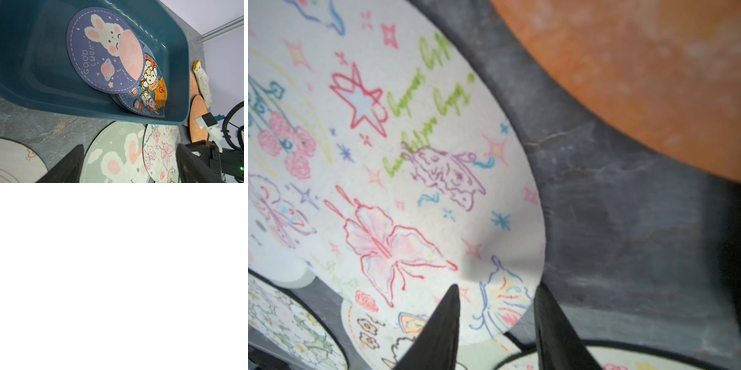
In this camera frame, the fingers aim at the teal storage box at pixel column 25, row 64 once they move up.
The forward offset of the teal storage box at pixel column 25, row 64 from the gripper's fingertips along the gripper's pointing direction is 8.7 cm.
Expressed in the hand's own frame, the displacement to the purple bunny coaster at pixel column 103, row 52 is 4.8 cm left, 5.8 cm up and 15.5 cm forward.
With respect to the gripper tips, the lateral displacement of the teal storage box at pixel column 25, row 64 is 14.5 cm left.
